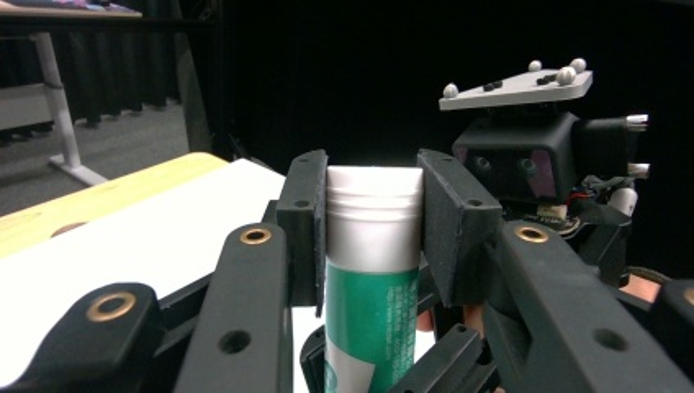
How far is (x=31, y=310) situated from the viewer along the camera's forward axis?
288 mm

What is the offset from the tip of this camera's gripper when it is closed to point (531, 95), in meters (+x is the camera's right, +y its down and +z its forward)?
(0.061, -0.032, 0.019)

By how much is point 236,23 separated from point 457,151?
136.2 cm

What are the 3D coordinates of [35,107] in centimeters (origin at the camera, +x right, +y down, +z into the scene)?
(-128.4, -36.9, 145.1)

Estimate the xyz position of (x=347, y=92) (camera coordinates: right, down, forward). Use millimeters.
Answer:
(2, -301, 1027)

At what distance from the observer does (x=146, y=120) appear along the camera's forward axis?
7.410 ft

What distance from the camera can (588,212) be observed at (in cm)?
14.5

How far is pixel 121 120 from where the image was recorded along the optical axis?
2202 millimetres

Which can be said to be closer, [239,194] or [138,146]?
[239,194]

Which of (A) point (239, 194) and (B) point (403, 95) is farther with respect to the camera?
(B) point (403, 95)

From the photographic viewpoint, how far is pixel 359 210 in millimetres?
86

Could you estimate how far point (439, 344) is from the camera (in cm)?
9.7

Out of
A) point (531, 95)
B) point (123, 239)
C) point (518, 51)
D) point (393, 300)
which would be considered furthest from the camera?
point (518, 51)

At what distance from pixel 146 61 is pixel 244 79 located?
4.360 feet

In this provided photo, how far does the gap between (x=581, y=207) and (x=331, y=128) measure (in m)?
0.993

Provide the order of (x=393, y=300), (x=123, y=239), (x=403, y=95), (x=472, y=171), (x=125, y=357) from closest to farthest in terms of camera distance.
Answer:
(x=125, y=357), (x=393, y=300), (x=472, y=171), (x=123, y=239), (x=403, y=95)

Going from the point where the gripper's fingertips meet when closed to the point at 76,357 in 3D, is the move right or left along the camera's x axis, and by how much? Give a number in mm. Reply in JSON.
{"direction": "left", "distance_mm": 41}

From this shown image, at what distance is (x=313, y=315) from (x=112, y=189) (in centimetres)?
34.4

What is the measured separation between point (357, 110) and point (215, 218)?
26.64 inches

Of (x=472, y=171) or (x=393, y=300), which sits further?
(x=472, y=171)

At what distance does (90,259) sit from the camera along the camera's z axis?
1.126 ft

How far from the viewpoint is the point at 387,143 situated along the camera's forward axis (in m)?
0.984

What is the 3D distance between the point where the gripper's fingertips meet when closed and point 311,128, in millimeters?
1086

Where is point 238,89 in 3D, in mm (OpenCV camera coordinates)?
(-426, -421, 1386)

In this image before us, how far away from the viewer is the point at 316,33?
105.0 centimetres

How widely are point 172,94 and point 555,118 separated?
9.190 feet

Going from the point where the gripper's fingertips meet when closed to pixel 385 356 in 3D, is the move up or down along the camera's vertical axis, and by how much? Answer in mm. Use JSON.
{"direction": "down", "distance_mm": 45}
